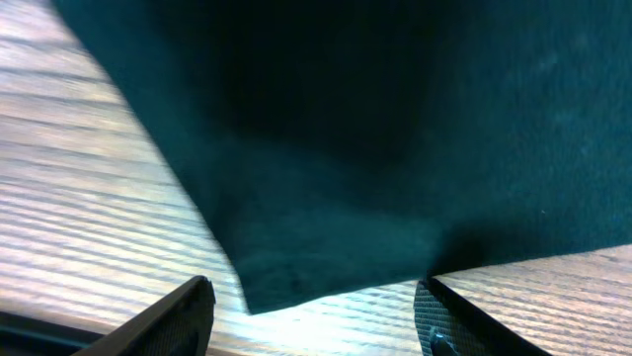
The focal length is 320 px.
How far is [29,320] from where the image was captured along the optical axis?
5.75 inches

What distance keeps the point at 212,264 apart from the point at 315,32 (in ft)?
0.267

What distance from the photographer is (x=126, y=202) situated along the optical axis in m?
0.098

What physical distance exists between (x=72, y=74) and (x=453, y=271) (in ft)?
0.379

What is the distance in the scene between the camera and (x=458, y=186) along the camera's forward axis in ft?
0.264

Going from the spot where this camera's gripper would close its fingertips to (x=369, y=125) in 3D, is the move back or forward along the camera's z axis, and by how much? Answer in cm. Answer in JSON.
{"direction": "back", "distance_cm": 2.0}

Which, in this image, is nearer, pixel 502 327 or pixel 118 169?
pixel 502 327

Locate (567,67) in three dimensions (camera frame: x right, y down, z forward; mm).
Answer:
(50, -22, 63)

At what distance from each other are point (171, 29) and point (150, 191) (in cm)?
4.8

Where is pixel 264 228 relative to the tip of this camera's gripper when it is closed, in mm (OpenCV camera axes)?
(-15, -19, 2)

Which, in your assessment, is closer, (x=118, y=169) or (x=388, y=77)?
(x=388, y=77)

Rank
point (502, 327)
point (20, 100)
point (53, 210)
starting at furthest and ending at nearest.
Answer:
point (53, 210)
point (20, 100)
point (502, 327)

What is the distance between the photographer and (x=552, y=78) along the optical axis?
2.53 inches

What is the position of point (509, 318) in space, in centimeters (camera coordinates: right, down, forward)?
(6.5, 4.7, 10.5)

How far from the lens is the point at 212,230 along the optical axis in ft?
0.328

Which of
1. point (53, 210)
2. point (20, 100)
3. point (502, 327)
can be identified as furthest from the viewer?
point (53, 210)

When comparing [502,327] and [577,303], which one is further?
[577,303]

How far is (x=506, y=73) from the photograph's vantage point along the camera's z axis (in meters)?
0.065

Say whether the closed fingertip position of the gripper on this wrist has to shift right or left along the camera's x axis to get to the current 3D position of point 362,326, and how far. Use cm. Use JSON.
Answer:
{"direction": "right", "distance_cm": 1.9}

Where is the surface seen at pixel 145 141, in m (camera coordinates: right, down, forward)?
(-0.045, -0.009, 0.085)

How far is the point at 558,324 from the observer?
0.103 meters

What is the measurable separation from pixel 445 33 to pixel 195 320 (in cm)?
8.8

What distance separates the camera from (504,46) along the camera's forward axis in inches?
2.45

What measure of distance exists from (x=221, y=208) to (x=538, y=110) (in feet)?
0.273

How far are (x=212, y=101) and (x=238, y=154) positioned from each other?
0.049 ft

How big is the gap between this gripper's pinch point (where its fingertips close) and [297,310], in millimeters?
27

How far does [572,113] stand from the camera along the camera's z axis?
67 mm
